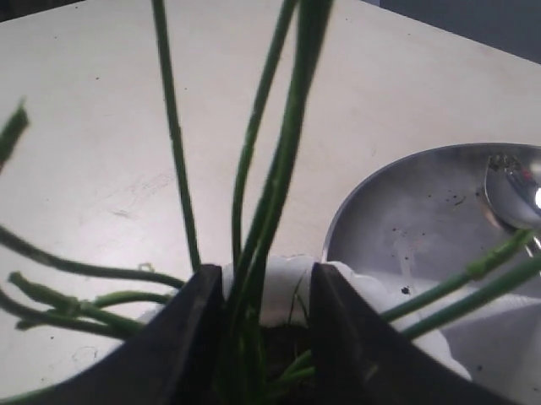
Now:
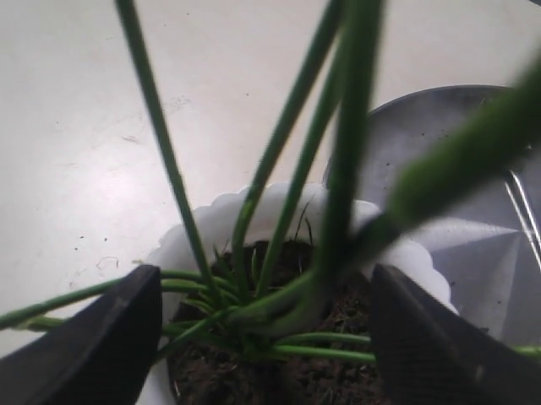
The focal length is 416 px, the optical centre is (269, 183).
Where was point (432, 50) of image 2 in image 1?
[430, 111]
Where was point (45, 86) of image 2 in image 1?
[38, 163]
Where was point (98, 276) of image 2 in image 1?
[73, 369]
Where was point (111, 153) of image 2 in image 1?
[98, 229]
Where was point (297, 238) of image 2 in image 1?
[291, 321]
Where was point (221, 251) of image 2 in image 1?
hidden
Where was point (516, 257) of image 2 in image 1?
out of view
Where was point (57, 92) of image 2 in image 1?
[50, 169]
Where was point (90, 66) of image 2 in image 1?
[86, 141]
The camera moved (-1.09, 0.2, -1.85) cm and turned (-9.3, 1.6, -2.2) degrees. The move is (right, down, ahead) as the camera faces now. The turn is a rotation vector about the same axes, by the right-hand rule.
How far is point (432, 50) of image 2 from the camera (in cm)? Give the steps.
In image 1: (430, 111)
Lens distortion: small
With the camera's turn undone = (430, 111) rotated by (9.3, -1.6, 2.2) degrees = (427, 46)
Disparity in x = 427 − 432 = -5 px, too small to triangulate
Depth ≈ 37.9 cm
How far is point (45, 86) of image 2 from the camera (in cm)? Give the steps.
In image 1: (38, 163)
Lens distortion: small
With the camera's turn undone = (38, 163) rotated by (9.3, -1.6, 2.2) degrees = (19, 84)
Disparity in x = 19 − 45 = -26 px
Pixels from centre = 19 − 269 = -250 px
Depth = (focal length × move right − pixels from centre × move ahead) ÷ disparity = (416 × (-1.09) − (-250) × (-1.85)) ÷ (-26) = (-453.44 − 462.5) ÷ (-26) = -915.94 ÷ (-26) = 35.2 cm
